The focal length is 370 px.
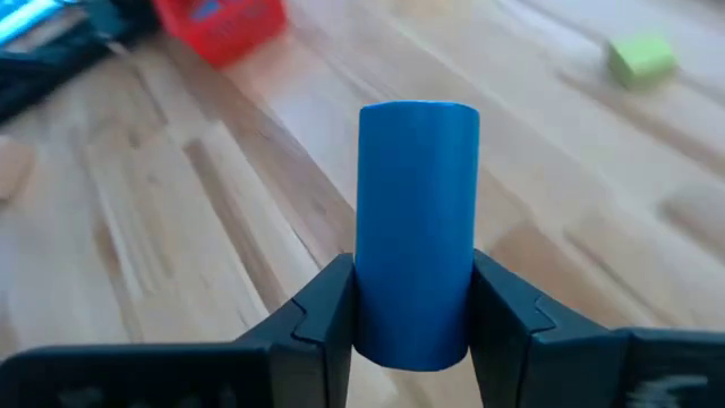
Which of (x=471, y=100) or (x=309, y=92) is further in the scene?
(x=309, y=92)

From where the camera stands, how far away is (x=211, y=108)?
35.0cm

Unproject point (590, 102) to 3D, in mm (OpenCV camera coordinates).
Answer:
(155, -72, 255)

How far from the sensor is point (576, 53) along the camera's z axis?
0.275 m

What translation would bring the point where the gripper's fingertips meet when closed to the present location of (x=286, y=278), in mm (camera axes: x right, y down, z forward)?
(-67, 31, 143)

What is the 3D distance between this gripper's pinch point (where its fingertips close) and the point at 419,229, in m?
0.029

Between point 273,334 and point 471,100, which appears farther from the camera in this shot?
point 471,100

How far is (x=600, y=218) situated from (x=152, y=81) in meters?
0.439

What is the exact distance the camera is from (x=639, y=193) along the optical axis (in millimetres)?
221

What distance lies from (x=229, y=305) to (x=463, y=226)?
21.5 centimetres

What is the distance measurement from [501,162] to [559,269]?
0.079 meters

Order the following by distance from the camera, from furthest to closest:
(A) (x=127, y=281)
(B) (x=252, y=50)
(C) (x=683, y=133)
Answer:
(B) (x=252, y=50) > (A) (x=127, y=281) > (C) (x=683, y=133)

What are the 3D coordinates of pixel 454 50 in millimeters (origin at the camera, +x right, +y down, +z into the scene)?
(72, -130, 306)

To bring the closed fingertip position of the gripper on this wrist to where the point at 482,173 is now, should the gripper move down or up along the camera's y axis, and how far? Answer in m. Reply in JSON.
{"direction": "up", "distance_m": 0.040}

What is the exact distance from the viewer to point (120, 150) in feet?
1.173

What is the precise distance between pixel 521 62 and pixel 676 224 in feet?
0.506

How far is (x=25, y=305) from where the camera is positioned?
0.300 metres

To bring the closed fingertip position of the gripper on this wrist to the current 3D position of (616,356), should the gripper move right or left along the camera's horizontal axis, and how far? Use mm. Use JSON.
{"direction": "right", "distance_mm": 16}

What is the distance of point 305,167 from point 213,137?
10.5cm

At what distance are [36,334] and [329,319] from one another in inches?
13.43

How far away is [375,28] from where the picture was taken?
0.340 meters

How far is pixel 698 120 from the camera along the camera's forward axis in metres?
0.231

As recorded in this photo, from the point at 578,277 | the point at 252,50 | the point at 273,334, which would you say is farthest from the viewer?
the point at 252,50

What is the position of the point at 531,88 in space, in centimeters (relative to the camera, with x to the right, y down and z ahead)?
(12.1, -8.6, 27.1)

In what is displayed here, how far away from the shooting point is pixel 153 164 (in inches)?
13.24

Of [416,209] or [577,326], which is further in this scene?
[416,209]

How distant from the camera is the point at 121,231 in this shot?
30.9 centimetres
